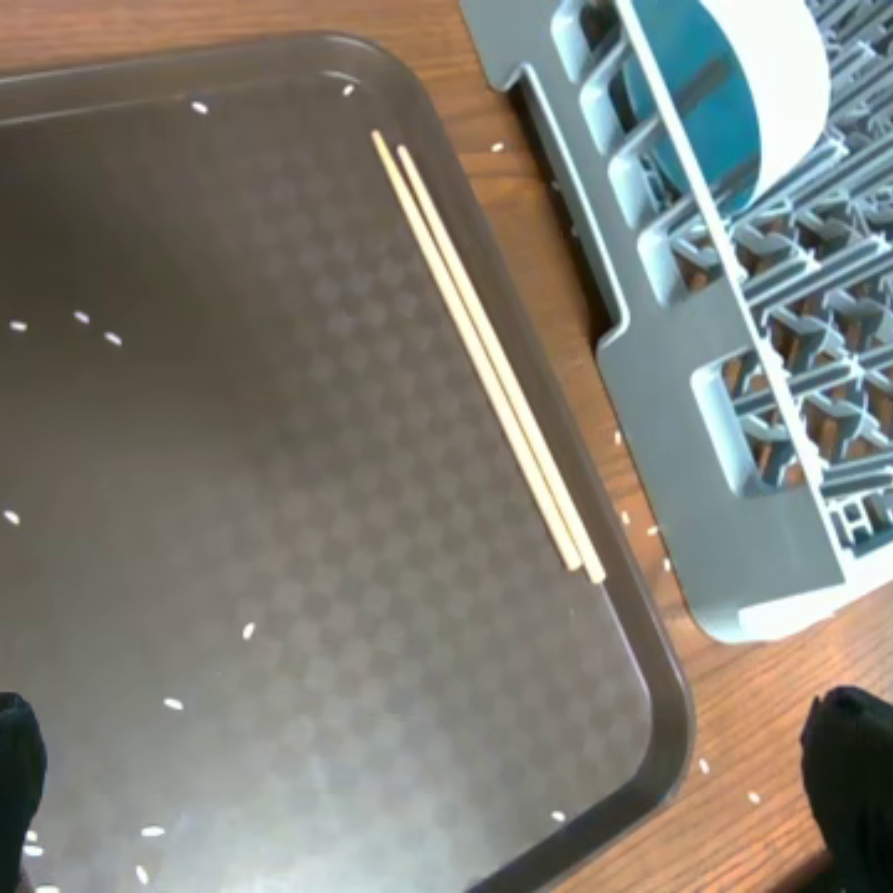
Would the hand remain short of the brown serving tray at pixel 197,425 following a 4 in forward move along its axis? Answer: Yes.
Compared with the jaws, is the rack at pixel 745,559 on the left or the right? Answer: Right.
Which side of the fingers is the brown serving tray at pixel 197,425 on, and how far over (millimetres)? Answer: Left by 98 mm.
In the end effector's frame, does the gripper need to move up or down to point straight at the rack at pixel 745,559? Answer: Down.
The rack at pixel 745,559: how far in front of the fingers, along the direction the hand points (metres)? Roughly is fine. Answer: Approximately 0.24 m.
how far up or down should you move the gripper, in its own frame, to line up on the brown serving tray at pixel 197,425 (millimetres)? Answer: Down by 71 mm.
